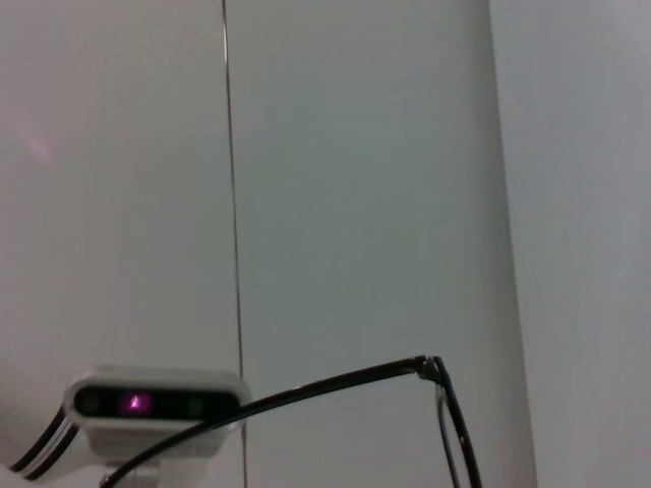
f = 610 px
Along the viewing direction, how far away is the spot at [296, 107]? Somewhere near 77.9 cm.
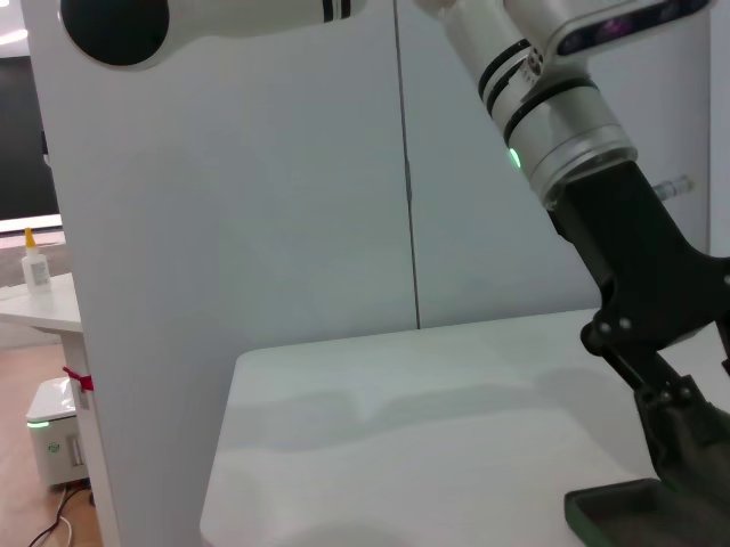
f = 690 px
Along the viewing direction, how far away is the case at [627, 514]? Somewhere near 43.4 cm.
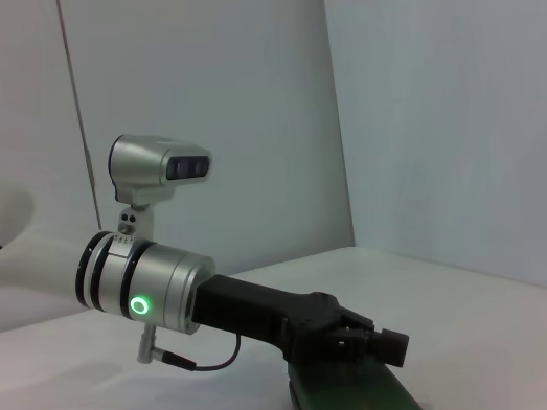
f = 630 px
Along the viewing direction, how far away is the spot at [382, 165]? Somewhere near 90.6 cm.
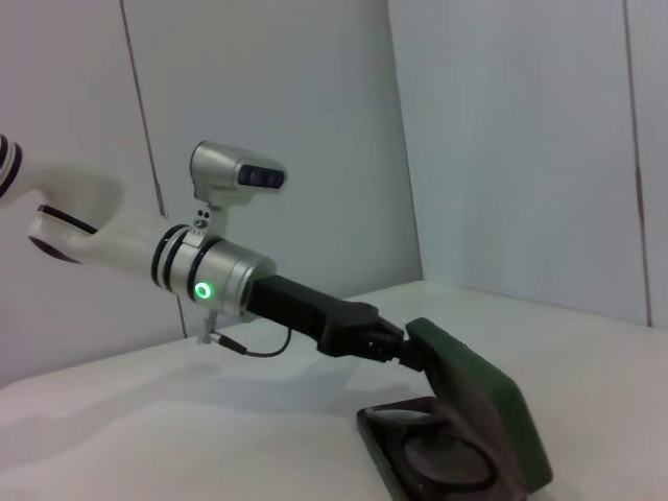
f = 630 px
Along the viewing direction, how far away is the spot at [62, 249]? Somewhere near 51.5 cm.
